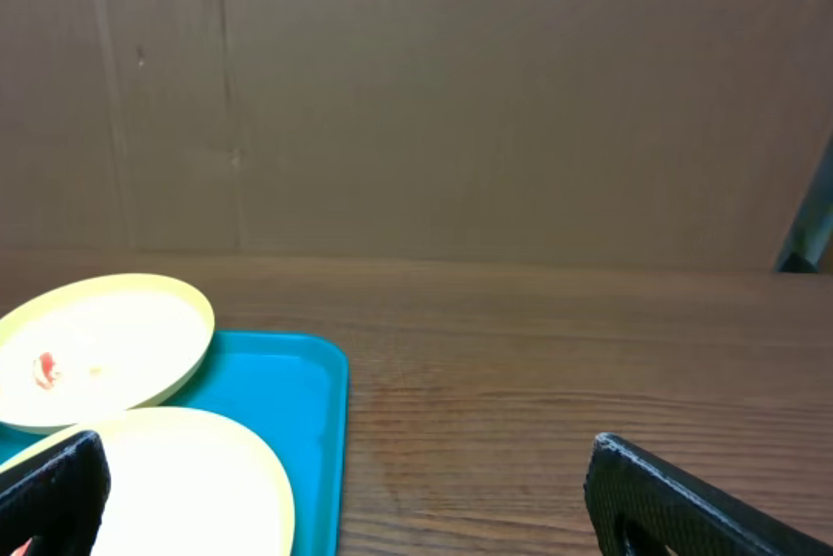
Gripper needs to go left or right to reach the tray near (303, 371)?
left
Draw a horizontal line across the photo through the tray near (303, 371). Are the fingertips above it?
no
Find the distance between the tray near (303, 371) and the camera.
415 millimetres
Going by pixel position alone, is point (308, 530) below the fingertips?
yes
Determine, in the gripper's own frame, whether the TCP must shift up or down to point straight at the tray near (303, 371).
down
